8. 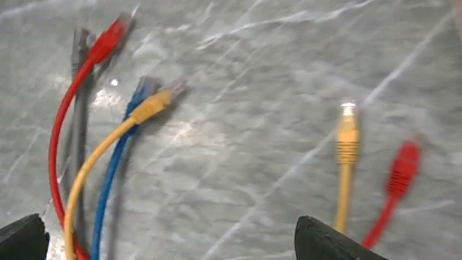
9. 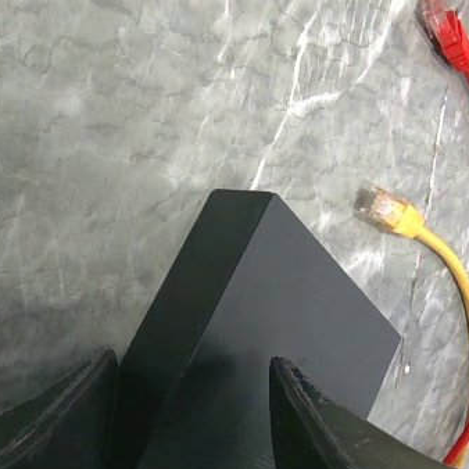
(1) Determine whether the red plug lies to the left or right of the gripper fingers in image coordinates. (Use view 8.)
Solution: left
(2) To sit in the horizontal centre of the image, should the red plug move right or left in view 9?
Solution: left
